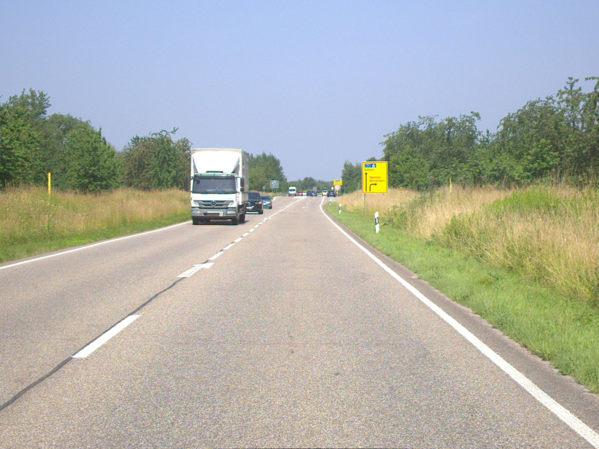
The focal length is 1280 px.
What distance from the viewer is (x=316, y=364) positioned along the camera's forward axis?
38.0 feet

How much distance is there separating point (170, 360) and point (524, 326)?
14.4ft

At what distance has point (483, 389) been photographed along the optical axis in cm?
1022

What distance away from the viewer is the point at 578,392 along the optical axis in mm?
10100

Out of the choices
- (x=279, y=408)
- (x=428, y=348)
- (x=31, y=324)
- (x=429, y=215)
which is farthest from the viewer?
(x=429, y=215)

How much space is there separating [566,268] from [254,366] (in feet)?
34.9

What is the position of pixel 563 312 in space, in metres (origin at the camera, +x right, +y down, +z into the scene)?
(3.27, 1.08, 15.87)

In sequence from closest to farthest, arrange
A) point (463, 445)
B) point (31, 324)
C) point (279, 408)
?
point (463, 445) → point (279, 408) → point (31, 324)

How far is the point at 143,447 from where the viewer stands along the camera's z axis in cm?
789

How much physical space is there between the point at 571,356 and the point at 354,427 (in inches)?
158

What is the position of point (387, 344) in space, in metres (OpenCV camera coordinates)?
(0.90, 1.22, 13.18)

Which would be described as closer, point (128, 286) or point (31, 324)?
point (31, 324)

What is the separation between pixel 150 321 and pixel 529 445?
7869 mm

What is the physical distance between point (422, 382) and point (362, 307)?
668cm

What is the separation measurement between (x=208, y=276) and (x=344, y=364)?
11461 mm

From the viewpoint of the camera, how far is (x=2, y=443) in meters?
7.84

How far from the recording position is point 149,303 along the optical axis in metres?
17.5

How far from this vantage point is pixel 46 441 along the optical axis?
796 centimetres

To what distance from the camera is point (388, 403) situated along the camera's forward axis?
9514 mm

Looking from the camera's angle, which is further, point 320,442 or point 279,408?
point 279,408

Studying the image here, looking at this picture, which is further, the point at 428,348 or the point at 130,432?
the point at 428,348

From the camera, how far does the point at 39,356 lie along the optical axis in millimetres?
11958

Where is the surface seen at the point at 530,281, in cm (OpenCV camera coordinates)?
(400, 98, 2215)
